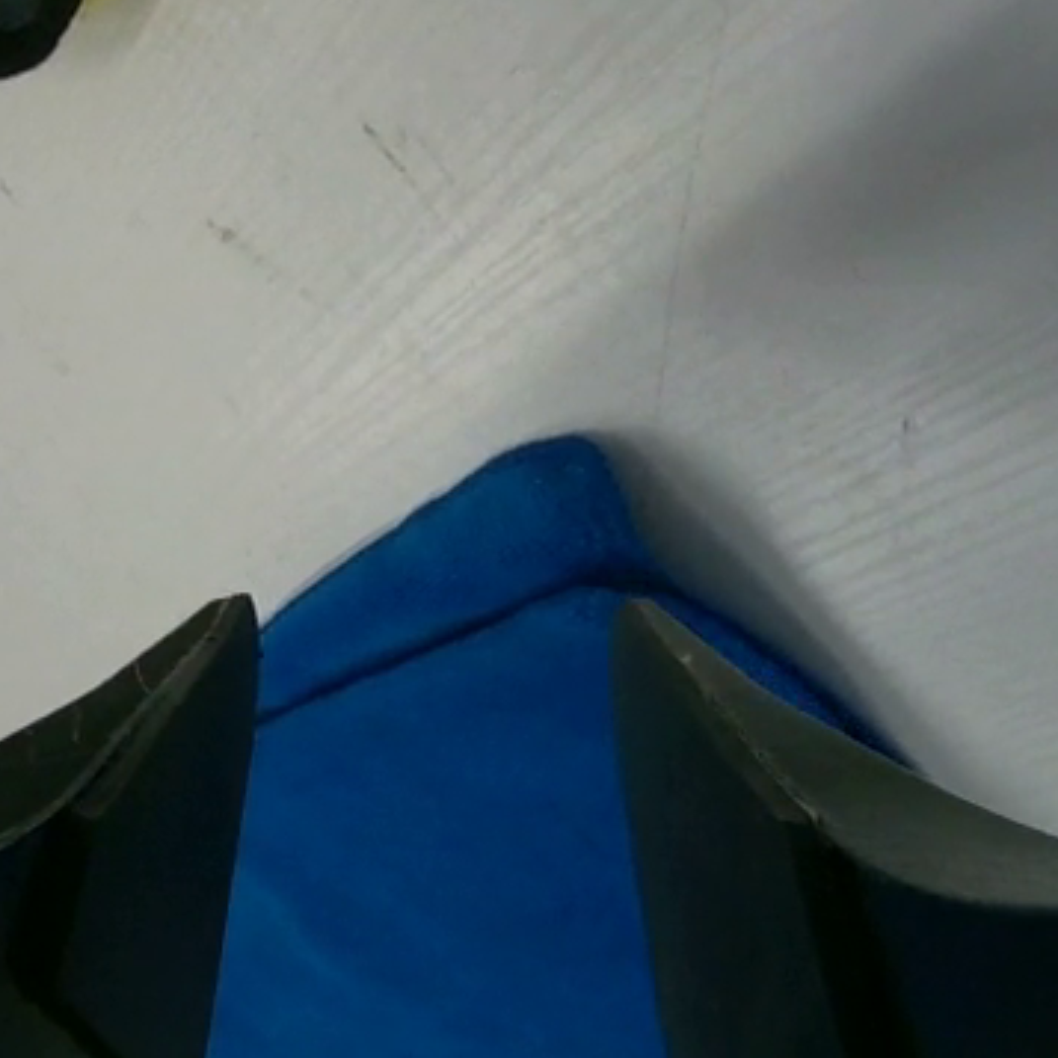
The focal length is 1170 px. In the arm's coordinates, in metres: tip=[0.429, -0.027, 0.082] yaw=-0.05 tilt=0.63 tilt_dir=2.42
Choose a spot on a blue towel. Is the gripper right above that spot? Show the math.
Blue towel: at (434, 973)
Going straight down, the gripper lands at: (634, 423)
Error right in the picture ≈ -0.043 m
Error up in the picture ≈ -0.174 m
Picture right, in the arm's axes = (cos(yaw), sin(yaw)) = (cos(-0.05), sin(-0.05)) = (0.999, -0.050)
Picture up, in the arm's axes = (-sin(yaw), cos(yaw)) = (0.050, 0.999)
Move = error right × picture right + error up × picture up = -0.043 × (0.999, -0.050) + (-0.174) × (0.050, 0.999) = (-0.052, -0.172) m
Target = tip + move = (0.429, -0.027) + (-0.052, -0.172) = (0.377, -0.199) m
Distance to move = √((-0.052)² + (-0.172)²) = 0.180 m
Lined up (within 0.02 m)? 0.180 ≥ 0.02, so no
